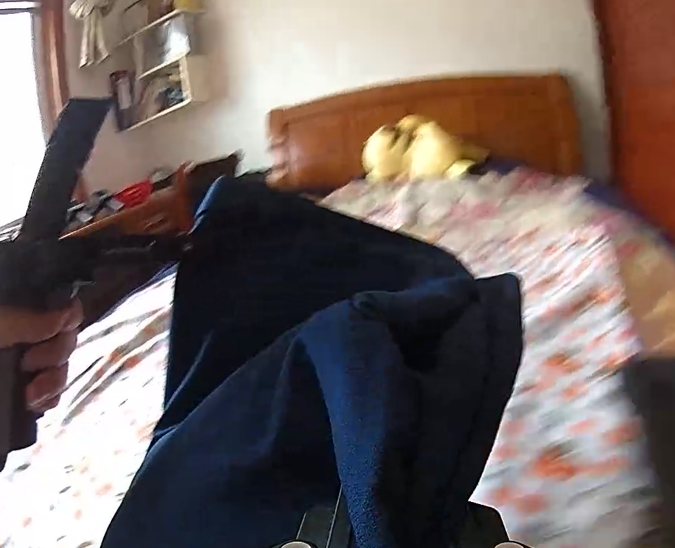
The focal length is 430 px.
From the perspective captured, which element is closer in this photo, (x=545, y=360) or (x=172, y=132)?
(x=545, y=360)

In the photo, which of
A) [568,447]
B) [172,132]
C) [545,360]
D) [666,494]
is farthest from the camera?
[172,132]

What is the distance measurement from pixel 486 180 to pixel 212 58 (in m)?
1.788

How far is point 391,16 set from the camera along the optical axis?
194.8cm

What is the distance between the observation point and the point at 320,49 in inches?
84.35

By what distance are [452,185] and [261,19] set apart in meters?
1.552

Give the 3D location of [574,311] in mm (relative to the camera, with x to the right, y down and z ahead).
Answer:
(290, 38, 496)

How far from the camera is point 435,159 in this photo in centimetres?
162.9

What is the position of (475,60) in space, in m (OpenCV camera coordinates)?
(0.588, -1.032, 1.853)

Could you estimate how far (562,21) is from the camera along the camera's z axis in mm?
1613

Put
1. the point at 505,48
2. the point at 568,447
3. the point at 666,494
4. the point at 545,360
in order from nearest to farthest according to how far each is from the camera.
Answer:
the point at 666,494, the point at 568,447, the point at 545,360, the point at 505,48

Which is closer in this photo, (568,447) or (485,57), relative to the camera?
(568,447)

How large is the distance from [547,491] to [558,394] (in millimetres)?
125

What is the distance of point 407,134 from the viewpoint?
5.669ft

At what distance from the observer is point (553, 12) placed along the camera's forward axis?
5.297ft

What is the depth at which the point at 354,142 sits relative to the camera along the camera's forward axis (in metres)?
2.161

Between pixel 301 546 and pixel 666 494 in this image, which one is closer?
pixel 301 546

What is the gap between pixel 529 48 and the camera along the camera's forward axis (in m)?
1.726

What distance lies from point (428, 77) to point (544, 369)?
189.5 cm

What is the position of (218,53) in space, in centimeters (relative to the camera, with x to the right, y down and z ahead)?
(-72.3, -131.4, 232.4)

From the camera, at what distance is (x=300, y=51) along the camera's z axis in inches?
86.10

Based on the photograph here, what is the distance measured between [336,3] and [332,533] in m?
2.439

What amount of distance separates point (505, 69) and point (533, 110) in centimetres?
24.2
